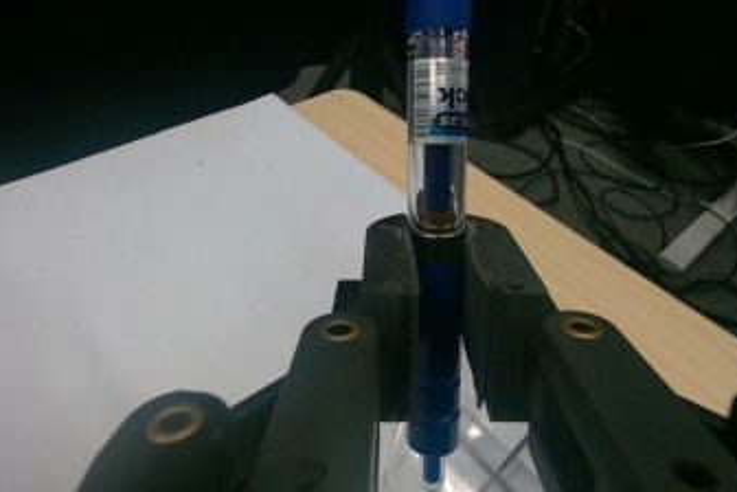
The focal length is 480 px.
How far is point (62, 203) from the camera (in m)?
0.35
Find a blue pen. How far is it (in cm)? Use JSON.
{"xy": [435, 80], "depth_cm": 9.0}
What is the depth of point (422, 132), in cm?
9.3
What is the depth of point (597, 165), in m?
1.53
